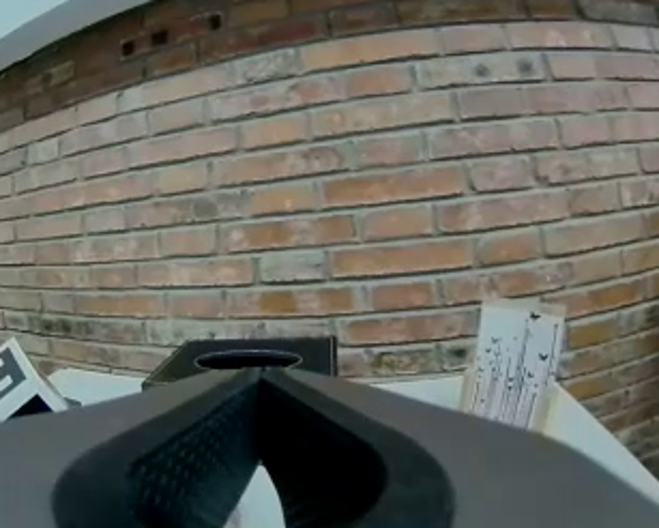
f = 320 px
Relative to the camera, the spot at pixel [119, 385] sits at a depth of 0.484 m.
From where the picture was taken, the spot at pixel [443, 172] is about 0.523 m away.
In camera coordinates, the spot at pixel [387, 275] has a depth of 0.559 m.
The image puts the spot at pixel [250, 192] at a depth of 0.537 m.
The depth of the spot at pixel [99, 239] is 0.565 m.
